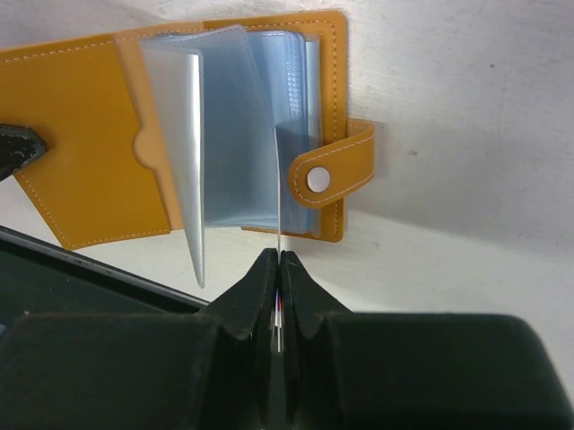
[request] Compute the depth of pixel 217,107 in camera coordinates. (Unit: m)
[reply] about 0.138 metres
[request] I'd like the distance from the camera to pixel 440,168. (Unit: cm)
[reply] about 14.9 centimetres
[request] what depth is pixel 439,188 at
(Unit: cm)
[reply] about 15.4 centimetres
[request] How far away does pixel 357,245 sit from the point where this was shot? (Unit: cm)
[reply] about 18.5 centimetres
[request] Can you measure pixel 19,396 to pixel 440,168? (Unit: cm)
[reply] about 15.3 centimetres
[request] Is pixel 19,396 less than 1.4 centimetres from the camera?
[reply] no
